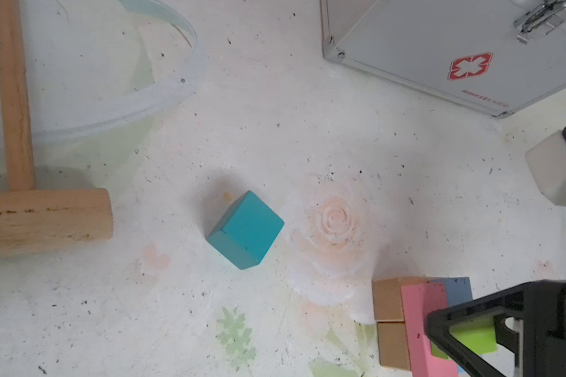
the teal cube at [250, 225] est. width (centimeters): 3.2
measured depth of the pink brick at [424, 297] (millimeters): 246
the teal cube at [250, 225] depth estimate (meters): 0.213
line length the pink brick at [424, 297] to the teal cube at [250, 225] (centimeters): 12.7
